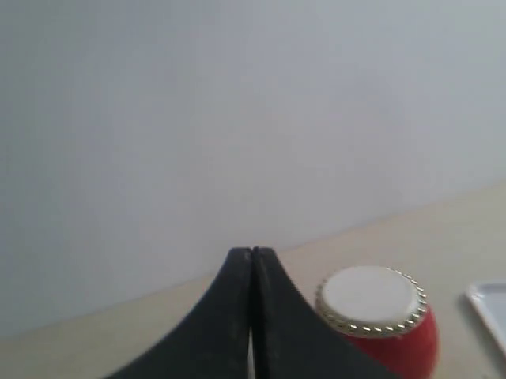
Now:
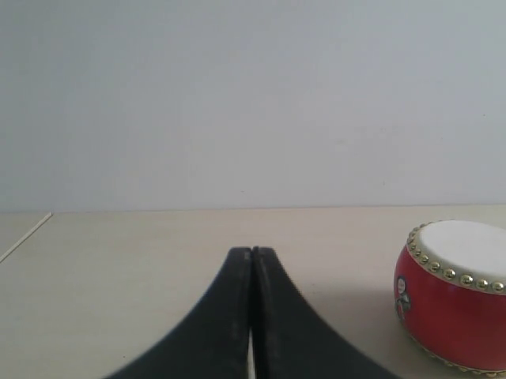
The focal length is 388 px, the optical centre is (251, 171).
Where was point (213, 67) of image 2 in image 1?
[112, 171]
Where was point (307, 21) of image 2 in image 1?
[189, 114]
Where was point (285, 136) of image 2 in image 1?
[196, 213]
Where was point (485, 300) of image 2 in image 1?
[382, 344]
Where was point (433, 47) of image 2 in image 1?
[301, 112]
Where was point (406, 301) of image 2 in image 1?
hidden
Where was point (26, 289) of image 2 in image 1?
out of view
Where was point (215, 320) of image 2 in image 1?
on the gripper
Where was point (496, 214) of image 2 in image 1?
[388, 231]
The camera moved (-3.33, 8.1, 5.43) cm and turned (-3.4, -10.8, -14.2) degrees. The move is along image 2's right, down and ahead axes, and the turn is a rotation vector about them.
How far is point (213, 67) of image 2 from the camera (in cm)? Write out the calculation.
Match in image 1: (112, 171)
Lens distortion: small
With the camera's turn undone = (112, 171) rotated by (3.4, 10.8, 14.2) degrees = (196, 125)
Parallax in y = 125 - 67 = 58 px
Pixels from centre = 125 - 171 = -46 px
Depth = (focal length * move down - pixels from centre * move ahead) / parallax = (388 * 8.1 - (-46) * 5.43) / 58 = (3142.8 - (-249.78)) / 58 = 3392.58 / 58 = 58.5 cm
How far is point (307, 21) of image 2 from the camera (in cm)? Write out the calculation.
Match in image 1: (189, 114)
Lens distortion: small
With the camera's turn undone = (189, 114) rotated by (3.4, 10.8, 14.2) degrees = (280, 86)
Parallax in y = 86 - 21 = 65 px
Pixels from centre = 86 - 171 = -85 px
Depth = (focal length * move down - pixels from centre * move ahead) / parallax = (388 * 8.1 - (-85) * 5.43) / 65 = (3142.8 - (-461.55)) / 65 = 3604.35 / 65 = 55.5 cm
